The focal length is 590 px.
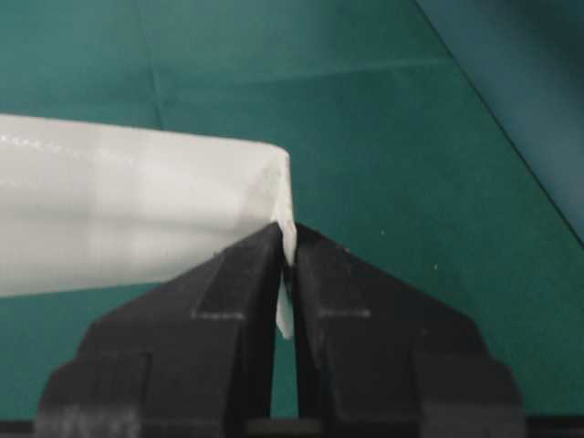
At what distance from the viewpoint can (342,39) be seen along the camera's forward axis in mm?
430

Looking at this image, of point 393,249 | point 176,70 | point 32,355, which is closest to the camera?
point 32,355

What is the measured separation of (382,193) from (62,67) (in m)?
0.218

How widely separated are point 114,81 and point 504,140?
0.251 meters

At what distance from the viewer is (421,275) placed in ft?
1.008

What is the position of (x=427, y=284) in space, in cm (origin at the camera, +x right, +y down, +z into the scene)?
(7.1, 2.9, 30.4)

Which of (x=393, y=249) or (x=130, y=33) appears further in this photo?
(x=130, y=33)

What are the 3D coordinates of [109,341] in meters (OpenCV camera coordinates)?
(-0.023, 0.015, 0.076)

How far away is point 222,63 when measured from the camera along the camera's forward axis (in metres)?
0.398

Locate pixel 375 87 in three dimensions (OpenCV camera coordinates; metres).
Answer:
(0.059, -0.095, 0.400)

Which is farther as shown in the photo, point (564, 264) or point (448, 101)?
point (448, 101)

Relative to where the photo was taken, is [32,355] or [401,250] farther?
[401,250]

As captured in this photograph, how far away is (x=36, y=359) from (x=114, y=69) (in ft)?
0.661

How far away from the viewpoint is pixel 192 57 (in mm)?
398

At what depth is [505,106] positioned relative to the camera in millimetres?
394

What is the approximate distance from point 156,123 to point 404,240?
162 millimetres

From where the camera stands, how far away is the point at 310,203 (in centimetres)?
33.0

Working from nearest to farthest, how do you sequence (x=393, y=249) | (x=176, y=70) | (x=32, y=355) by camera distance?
1. (x=32, y=355)
2. (x=393, y=249)
3. (x=176, y=70)

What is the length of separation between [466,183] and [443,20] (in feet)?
0.524

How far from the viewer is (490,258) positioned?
1.048ft

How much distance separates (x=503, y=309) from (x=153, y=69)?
258 millimetres

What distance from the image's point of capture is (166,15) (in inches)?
16.69

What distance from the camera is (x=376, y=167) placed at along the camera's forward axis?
35.3cm
